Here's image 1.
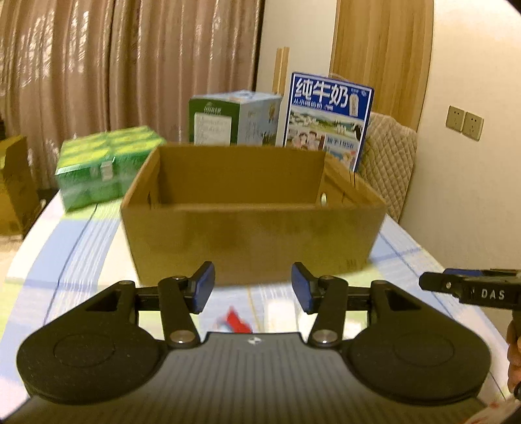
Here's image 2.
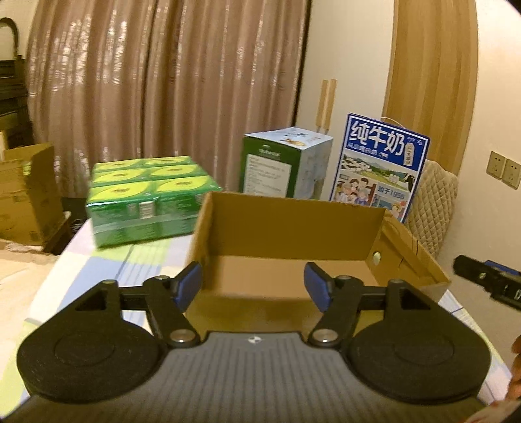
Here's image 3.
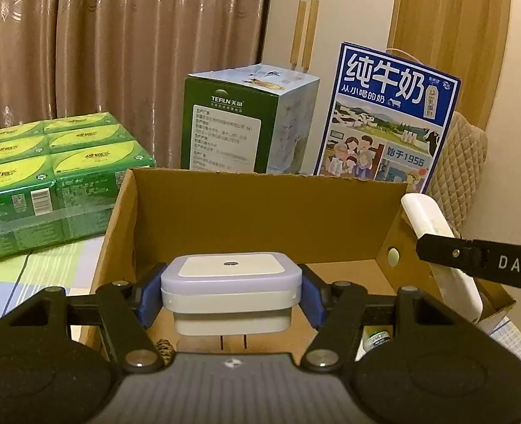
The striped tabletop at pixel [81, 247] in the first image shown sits 0.332 metres from the camera.
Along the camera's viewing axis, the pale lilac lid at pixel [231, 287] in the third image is 0.118 metres out.
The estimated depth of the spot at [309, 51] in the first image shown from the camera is 0.727 metres.
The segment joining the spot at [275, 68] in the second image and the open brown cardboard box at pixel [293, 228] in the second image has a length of 1.190 metres.
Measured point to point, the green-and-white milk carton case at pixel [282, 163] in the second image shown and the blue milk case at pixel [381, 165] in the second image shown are 0.292 metres apart.
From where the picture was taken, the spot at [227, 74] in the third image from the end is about 1.310 metres away.
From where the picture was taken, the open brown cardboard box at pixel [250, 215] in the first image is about 0.254 metres away.
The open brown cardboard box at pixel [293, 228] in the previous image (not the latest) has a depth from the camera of 0.416 metres.
